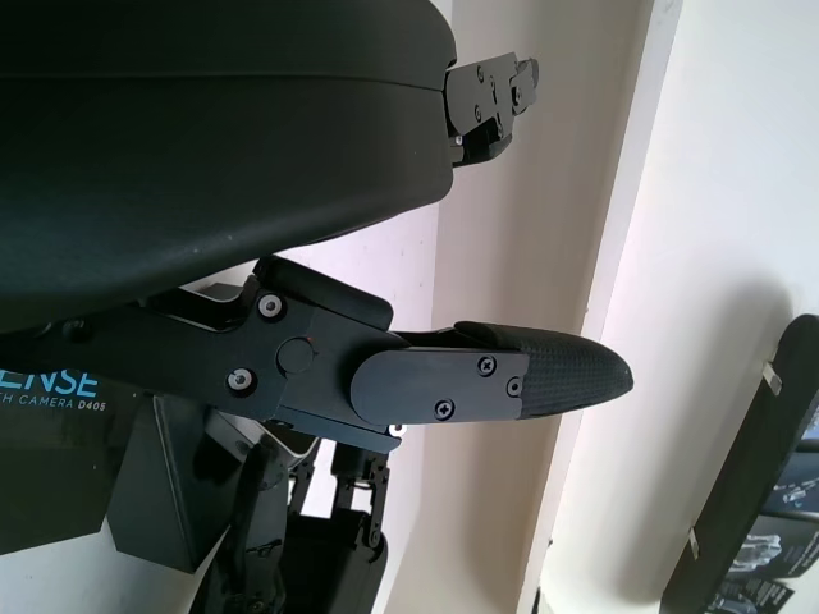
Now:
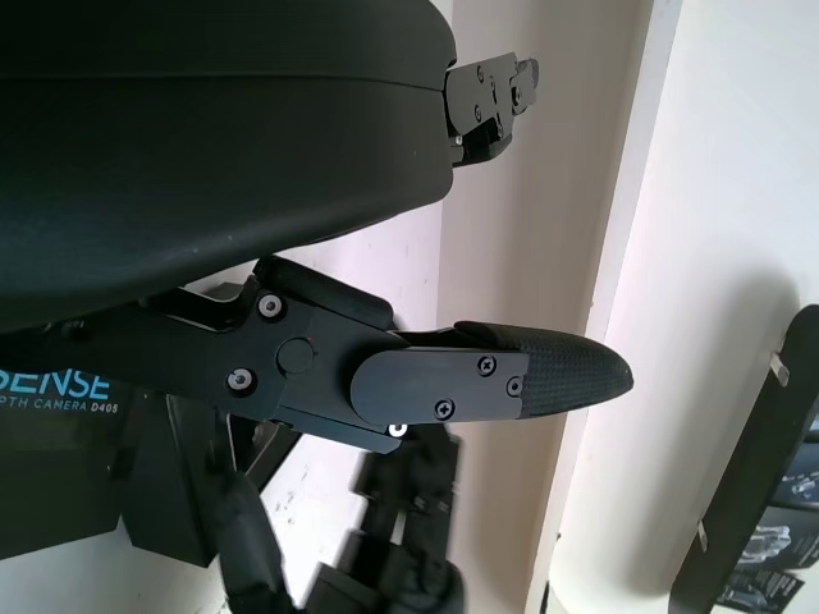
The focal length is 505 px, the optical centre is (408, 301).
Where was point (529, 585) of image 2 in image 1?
[520, 591]
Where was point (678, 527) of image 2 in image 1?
[670, 535]
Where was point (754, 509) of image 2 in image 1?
[745, 517]
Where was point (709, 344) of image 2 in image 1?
[703, 352]
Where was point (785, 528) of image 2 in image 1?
[775, 537]
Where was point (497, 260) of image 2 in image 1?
[493, 264]
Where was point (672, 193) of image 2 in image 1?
[668, 201]
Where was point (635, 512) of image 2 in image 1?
[627, 519]
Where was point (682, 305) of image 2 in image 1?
[677, 312]
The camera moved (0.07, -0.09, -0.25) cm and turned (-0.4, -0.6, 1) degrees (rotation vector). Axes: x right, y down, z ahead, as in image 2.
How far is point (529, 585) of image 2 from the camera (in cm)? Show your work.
Same point in image 1: (520, 591)
Lens distortion: small
Without the rotation = (520, 591) rotated by (0.4, 0.6, -1) degrees = (530, 585)
Parallax in x = 530 - 529 = 1 px, too small to triangulate
Depth by eye: about 100.3 cm
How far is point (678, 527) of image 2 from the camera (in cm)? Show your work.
Same point in image 1: (670, 535)
Lens distortion: small
Without the rotation = (670, 535) rotated by (0.4, 0.6, -1) degrees = (680, 527)
Parallax in x = 680 - 678 = 2 px, too small to triangulate
Depth by eye: about 93.6 cm
